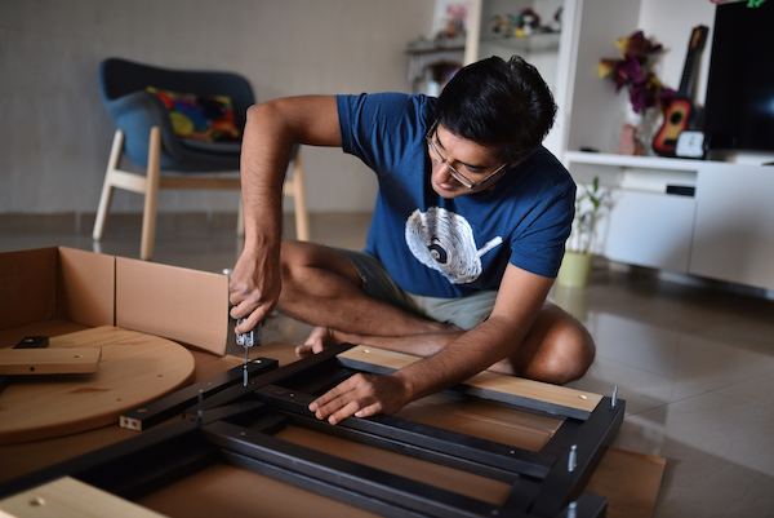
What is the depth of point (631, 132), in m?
2.909
